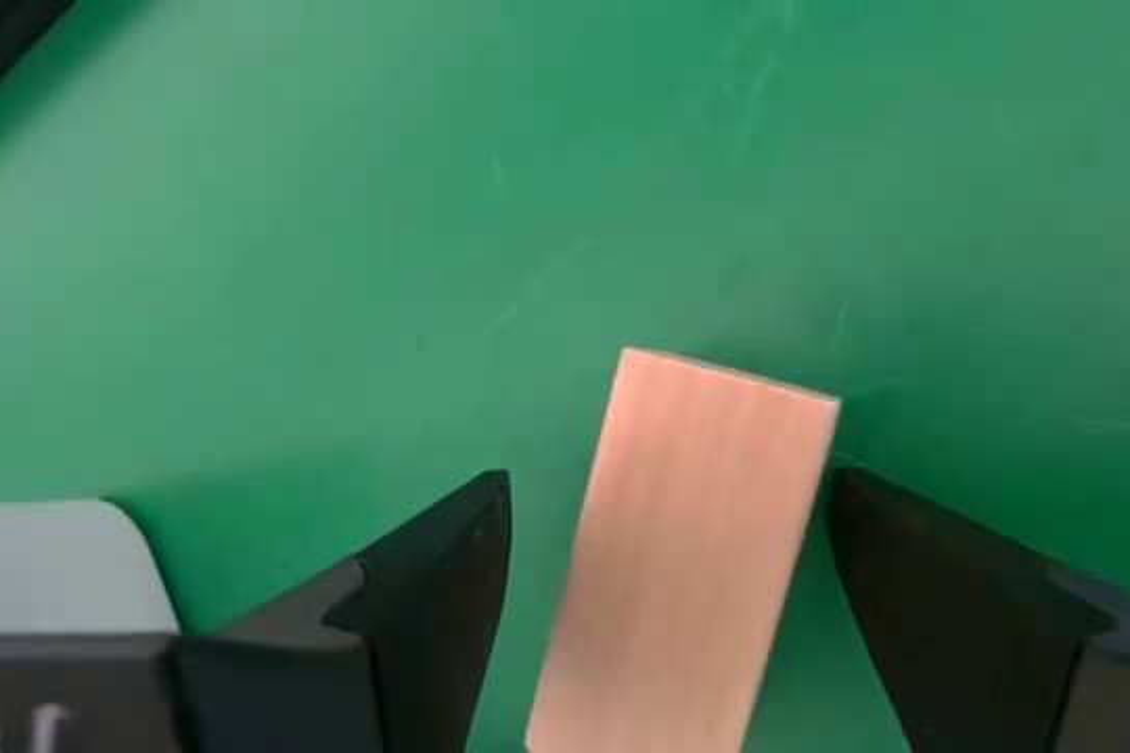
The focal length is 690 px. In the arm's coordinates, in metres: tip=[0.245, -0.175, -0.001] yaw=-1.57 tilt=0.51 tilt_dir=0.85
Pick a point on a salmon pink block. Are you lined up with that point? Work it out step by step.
Salmon pink block: at (695, 546)
Going straight down, the gripper lands at: (668, 499)
Offset right in the picture ≈ 0.009 m
Offset up in the picture ≈ -0.002 m
Picture right, in the arm's axes = (cos(yaw), sin(yaw)) = (cos(-1.57), sin(-1.57)) = (0.001, -1.000)
Picture up, in the arm's axes = (-sin(yaw), cos(yaw)) = (1.000, 0.001)
Move = offset right × picture right + offset up × picture up = 0.009 × (0.001, -1.000) + (-0.002) × (1.000, 0.001) = (-0.002, -0.009) m
New position = tip + move = (0.245, -0.175) + (-0.002, -0.009) = (0.243, -0.184) m
Distance to move = √((-0.002)² + (-0.009)²) = 0.009 m
Lined up (within 0.02 m)? 0.009 < 0.02, so yes
